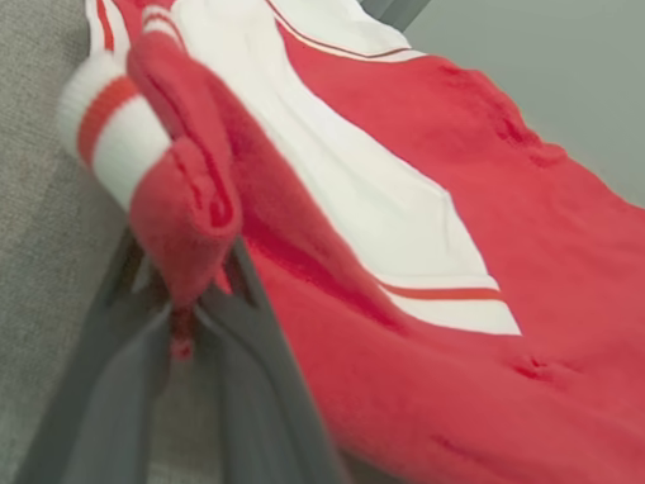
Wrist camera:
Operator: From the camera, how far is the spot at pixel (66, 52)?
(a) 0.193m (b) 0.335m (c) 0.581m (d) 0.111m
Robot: (a)
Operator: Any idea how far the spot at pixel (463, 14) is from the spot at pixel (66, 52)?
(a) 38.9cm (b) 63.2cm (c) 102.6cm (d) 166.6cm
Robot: (b)
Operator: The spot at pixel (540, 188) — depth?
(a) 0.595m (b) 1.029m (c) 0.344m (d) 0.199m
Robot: (c)
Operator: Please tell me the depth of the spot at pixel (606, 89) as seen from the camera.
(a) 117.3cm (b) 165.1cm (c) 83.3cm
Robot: (c)
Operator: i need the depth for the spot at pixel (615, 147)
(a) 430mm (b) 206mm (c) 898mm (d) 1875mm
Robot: (c)
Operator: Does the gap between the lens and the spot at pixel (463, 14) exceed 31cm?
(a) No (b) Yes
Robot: (b)
